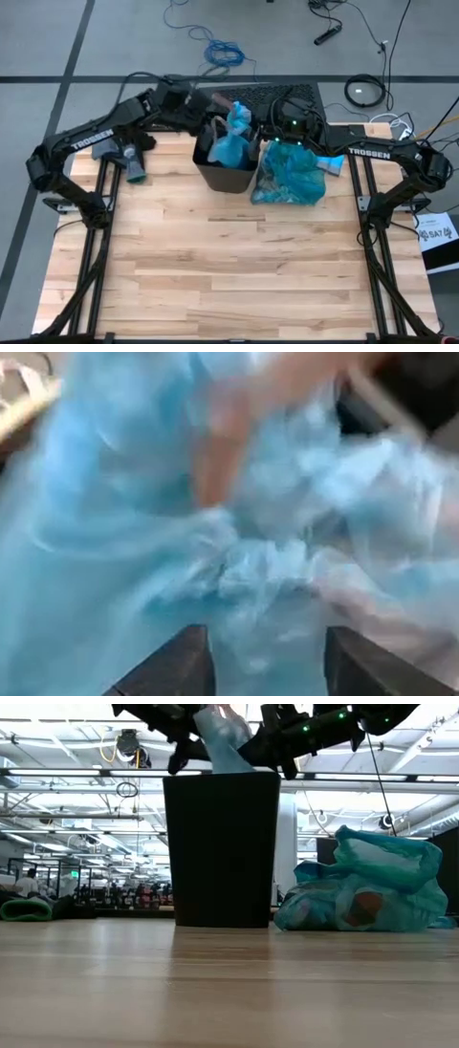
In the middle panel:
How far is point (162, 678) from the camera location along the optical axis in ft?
0.25

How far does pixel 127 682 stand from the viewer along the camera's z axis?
76 mm

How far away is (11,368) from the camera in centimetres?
153.8

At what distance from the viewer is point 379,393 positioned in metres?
0.17

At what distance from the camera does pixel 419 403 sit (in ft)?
0.54

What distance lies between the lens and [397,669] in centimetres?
8.1

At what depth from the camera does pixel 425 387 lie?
162mm
